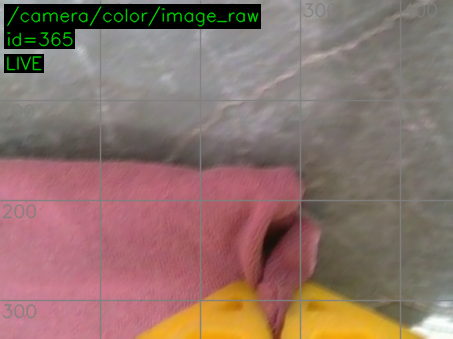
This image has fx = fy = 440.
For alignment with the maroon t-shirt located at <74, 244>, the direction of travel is left.
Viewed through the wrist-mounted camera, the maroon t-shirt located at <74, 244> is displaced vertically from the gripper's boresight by 1.0 centimetres up.
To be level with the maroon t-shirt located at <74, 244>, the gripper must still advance 0.8 centimetres.
